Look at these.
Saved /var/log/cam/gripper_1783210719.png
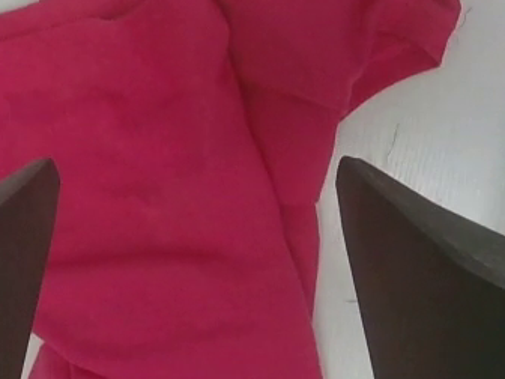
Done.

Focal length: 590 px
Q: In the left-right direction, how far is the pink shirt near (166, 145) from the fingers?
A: The lateral move that lines the hand up with the pink shirt near (166, 145) is 1.9 centimeters left.
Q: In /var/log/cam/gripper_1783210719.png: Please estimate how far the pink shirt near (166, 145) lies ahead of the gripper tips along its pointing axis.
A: The forward distance from the fingertips along the gripper's pointing direction to the pink shirt near (166, 145) is 14.5 centimeters.
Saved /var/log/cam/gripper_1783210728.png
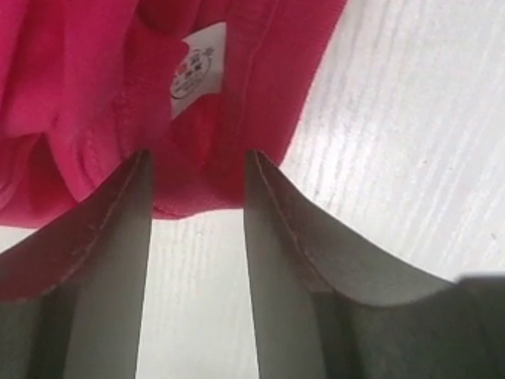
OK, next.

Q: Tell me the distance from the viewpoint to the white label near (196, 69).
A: The scene depth at the white label near (196, 69) is 15.4 centimeters.
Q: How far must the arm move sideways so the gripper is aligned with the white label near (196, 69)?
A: The lateral offset of the white label near (196, 69) from the gripper fingertips is 0.1 centimeters right.
